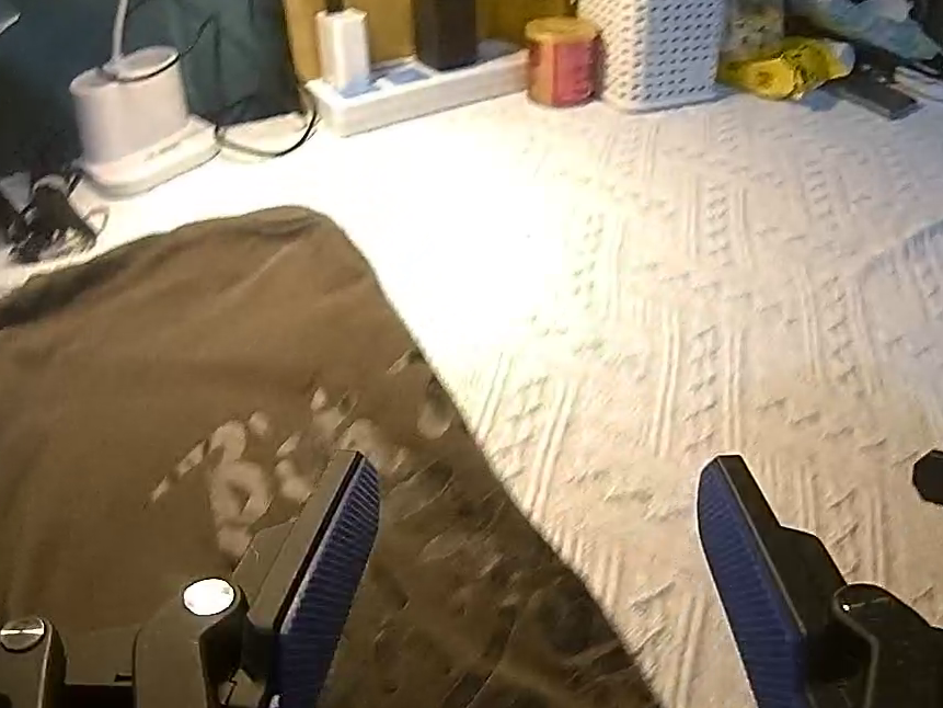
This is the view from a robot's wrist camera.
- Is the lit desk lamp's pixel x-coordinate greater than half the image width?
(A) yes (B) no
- (B)
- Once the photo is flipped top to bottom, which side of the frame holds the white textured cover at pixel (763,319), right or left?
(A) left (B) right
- (B)
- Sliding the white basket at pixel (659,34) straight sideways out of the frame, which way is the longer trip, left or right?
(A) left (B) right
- (A)
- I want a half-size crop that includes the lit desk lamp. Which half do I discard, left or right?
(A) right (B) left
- (A)
